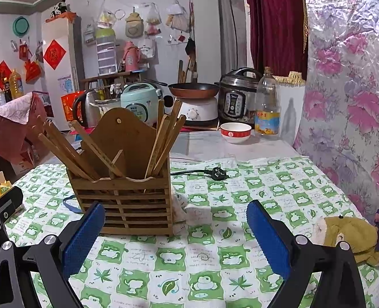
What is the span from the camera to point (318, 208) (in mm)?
284

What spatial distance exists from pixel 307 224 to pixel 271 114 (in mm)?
475

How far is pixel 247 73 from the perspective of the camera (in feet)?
2.697

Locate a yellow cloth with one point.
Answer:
(348, 238)

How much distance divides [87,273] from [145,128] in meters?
0.236

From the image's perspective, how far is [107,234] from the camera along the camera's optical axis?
0.840 ft

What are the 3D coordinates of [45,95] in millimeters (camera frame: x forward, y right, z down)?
(2004, -2300, -954)

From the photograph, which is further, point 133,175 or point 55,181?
point 55,181

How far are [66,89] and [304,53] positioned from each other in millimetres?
2538

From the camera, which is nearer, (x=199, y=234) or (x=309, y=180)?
(x=199, y=234)

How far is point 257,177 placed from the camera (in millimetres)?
408

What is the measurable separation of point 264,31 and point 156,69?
5.580ft

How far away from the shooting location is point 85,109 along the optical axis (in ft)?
2.860

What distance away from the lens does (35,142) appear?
142.5 centimetres

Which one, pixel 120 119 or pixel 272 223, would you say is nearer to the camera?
pixel 272 223

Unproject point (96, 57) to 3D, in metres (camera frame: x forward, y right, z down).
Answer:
(1.950, -1.274, -1.362)

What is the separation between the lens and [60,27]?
4.511 feet

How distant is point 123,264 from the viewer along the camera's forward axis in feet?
0.673
